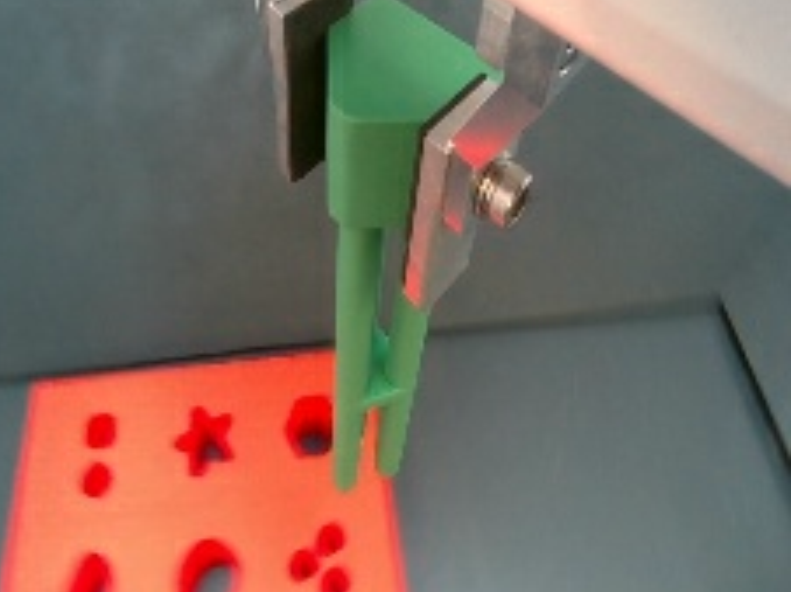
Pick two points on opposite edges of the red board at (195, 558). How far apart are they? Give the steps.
True size ~ 23.6 cm
Edges: (5, 558), (400, 558)
Apparent size = 400 - 5 = 395 px
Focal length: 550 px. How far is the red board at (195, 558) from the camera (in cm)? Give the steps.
Depth = focal length * true size / apparent size = 550 * 23.6 / 395 = 32.9 cm
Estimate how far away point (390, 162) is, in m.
0.126
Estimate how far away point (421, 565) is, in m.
0.379
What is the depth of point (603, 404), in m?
0.433
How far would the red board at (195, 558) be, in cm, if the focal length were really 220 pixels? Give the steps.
Depth = focal length * true size / apparent size = 220 * 23.6 / 395 = 13.1 cm
